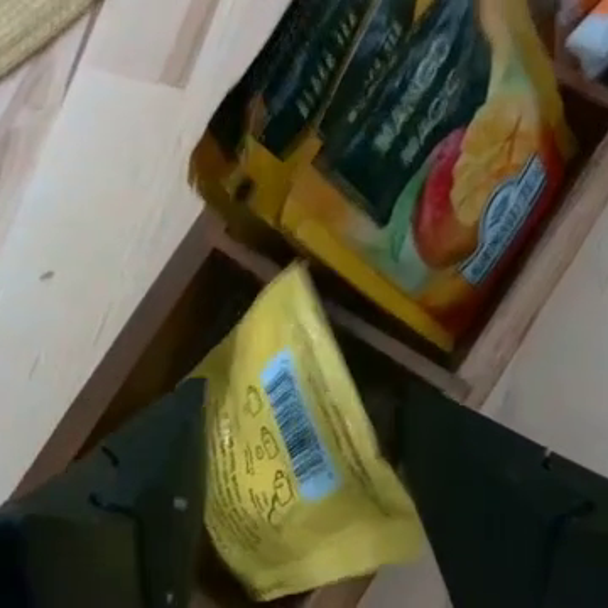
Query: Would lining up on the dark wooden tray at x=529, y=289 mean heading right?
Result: Yes.
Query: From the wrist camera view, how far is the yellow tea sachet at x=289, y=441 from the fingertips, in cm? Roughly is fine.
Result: 1 cm.
